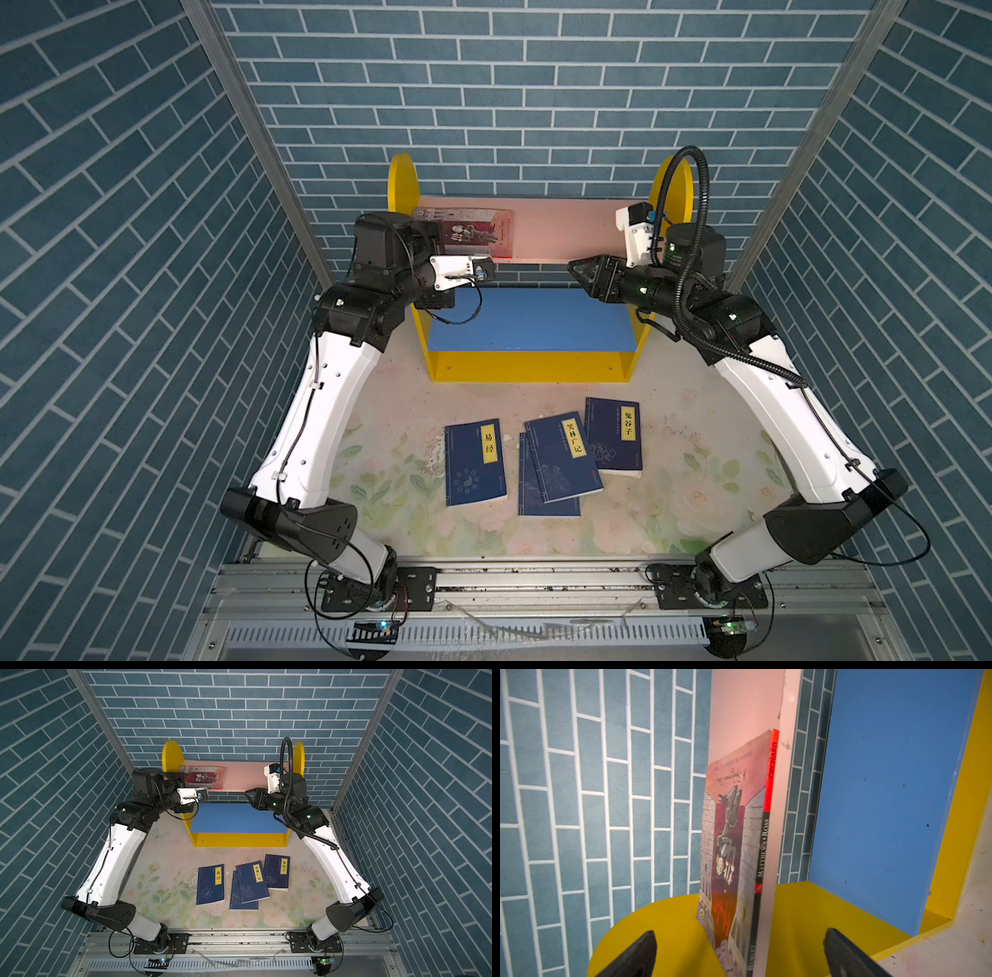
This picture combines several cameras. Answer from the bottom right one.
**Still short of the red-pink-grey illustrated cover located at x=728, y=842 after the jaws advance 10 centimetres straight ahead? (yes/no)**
No

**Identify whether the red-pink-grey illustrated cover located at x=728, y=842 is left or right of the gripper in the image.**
Pretty sure it's left.

